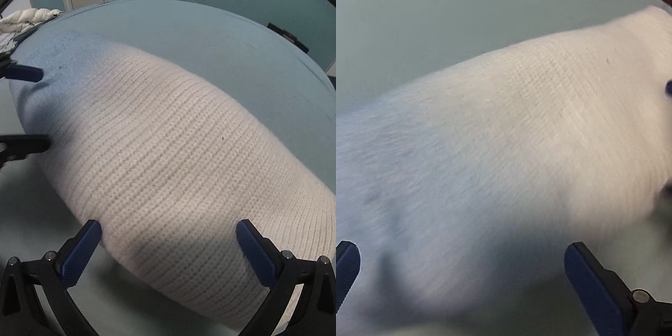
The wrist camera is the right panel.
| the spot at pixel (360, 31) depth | 24.1 centimeters |
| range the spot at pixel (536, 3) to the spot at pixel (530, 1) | 0.7 centimeters |
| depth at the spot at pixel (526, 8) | 24.0 centimeters |
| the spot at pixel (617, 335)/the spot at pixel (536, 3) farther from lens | the spot at pixel (536, 3) |
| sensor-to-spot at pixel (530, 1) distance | 24.3 centimeters |
